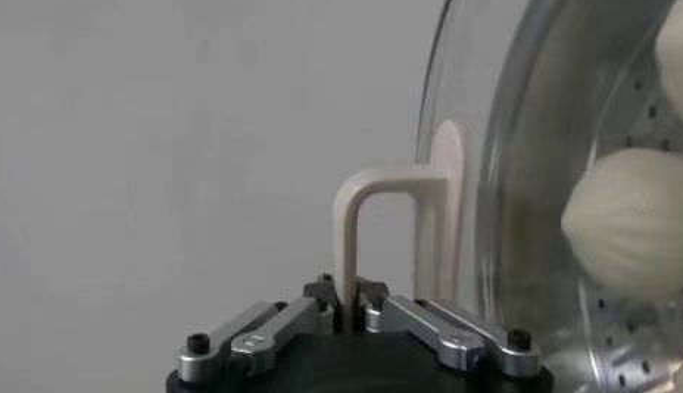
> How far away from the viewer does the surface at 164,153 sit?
19.5 inches
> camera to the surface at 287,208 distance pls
19.9 inches
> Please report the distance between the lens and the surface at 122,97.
19.3 inches
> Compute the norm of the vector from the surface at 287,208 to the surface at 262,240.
1.7 inches
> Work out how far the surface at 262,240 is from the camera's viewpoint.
20.0 inches
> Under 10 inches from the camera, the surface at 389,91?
no
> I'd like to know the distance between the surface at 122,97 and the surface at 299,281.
10.5 inches
